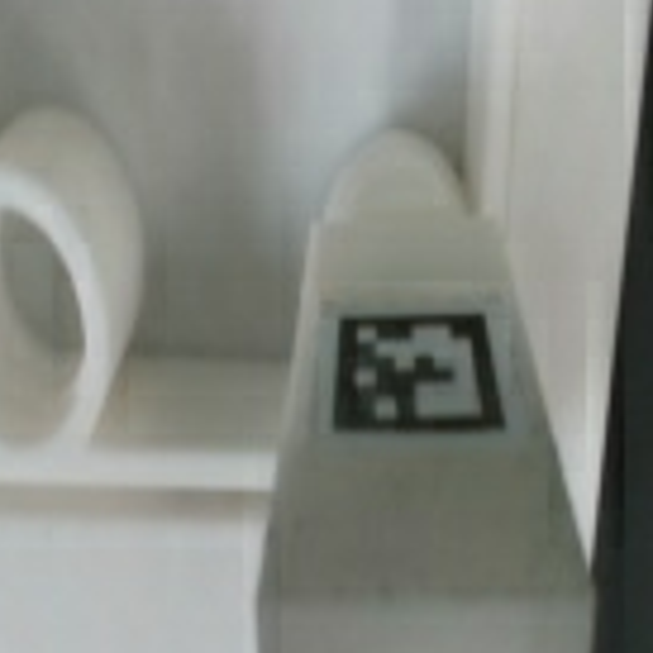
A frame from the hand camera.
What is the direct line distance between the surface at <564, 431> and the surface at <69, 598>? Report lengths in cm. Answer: 9.3
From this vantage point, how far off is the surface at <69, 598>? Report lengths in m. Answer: 0.143
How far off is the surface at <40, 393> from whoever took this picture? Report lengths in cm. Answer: 14.9
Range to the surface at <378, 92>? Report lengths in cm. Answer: 14.9
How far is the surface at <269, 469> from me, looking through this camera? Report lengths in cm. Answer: 14.0
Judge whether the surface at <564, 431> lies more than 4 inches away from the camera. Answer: Yep
